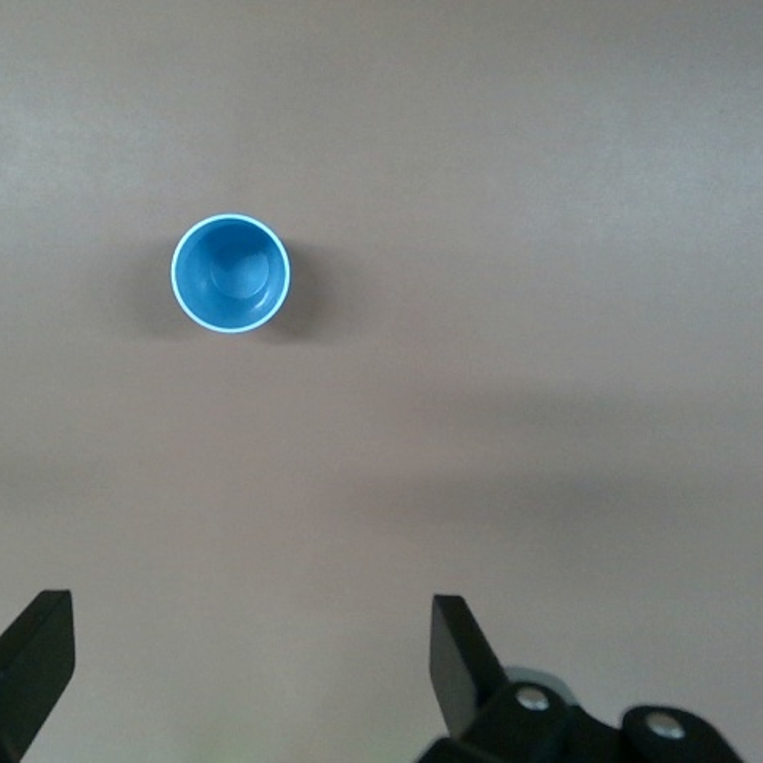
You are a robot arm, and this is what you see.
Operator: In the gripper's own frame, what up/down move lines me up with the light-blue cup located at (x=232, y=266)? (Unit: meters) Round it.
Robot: 0.12 m up
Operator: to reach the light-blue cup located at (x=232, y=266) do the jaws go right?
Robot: no
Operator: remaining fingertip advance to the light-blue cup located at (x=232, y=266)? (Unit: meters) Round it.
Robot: approx. 0.36 m
